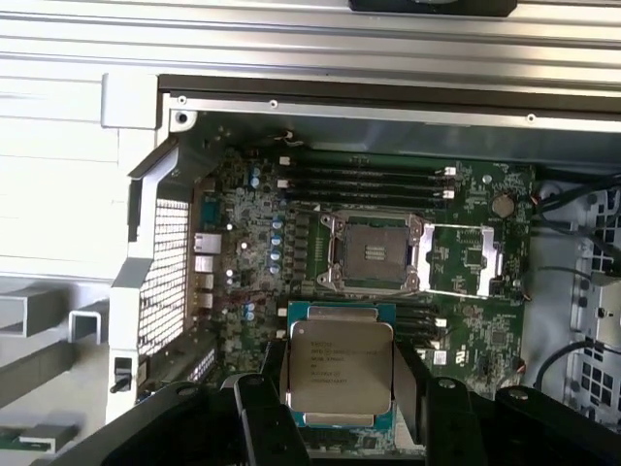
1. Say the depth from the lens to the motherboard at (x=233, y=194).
approx. 0.360 m
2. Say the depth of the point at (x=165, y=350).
approx. 0.293 m
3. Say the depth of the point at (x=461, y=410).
approx. 0.094 m
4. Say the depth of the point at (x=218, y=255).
approx. 0.349 m
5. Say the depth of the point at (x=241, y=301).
approx. 0.362 m
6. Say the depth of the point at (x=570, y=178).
approx. 0.366 m
